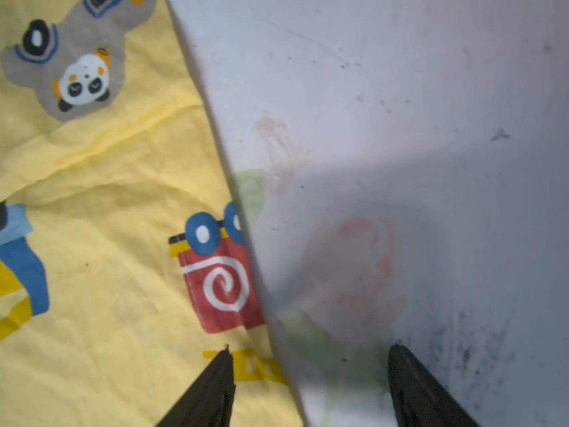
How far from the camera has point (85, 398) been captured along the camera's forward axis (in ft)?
0.431

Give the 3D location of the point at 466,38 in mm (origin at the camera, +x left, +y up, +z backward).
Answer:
(-69, 62, -87)

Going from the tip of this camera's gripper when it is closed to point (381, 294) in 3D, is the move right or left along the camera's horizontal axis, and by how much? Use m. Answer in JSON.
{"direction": "right", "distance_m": 0.030}

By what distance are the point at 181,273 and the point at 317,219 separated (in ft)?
0.225

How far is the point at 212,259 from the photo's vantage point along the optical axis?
11.2cm

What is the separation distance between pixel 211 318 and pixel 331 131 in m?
0.094

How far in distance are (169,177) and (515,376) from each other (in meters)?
0.163

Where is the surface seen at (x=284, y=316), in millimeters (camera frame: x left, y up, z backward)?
(-1, -42, -104)

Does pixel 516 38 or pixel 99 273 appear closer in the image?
pixel 516 38

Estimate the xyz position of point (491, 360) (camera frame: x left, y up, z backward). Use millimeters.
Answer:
(-79, -52, -83)

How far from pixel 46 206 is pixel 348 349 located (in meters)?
0.166

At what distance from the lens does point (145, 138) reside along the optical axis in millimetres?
122

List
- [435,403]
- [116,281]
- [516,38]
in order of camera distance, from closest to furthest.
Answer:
[435,403]
[516,38]
[116,281]

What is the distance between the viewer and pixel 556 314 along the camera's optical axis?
0.078 metres

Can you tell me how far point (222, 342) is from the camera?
4.34 inches

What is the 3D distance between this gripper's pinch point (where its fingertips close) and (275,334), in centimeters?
1.8

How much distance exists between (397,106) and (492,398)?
0.111 meters

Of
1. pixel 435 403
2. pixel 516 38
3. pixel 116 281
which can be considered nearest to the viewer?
pixel 435 403

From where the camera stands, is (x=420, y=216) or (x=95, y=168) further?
(x=95, y=168)

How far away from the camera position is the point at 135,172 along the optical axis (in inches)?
4.90

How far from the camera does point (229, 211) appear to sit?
0.110m

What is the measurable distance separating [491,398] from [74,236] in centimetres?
20.1

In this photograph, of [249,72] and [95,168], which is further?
[95,168]

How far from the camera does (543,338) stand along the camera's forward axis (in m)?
0.079

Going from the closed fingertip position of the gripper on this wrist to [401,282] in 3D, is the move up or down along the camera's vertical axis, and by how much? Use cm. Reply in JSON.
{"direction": "up", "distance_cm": 2.7}

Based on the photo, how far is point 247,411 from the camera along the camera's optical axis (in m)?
0.107

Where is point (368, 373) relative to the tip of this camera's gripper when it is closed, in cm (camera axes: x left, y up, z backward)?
(-2.6, -0.8, -0.1)
